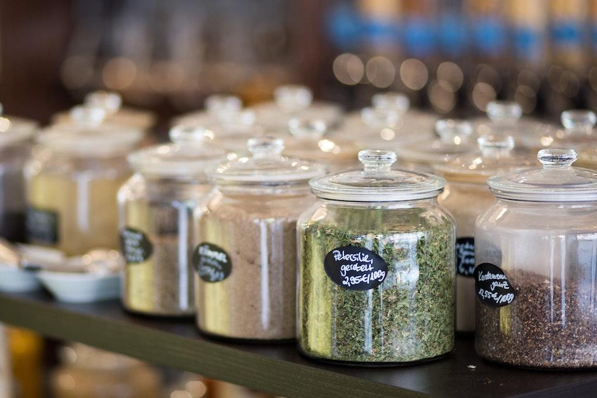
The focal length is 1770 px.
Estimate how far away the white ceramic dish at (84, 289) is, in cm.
197.0
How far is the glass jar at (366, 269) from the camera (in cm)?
162.1
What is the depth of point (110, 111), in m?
2.379
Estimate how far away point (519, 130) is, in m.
1.953
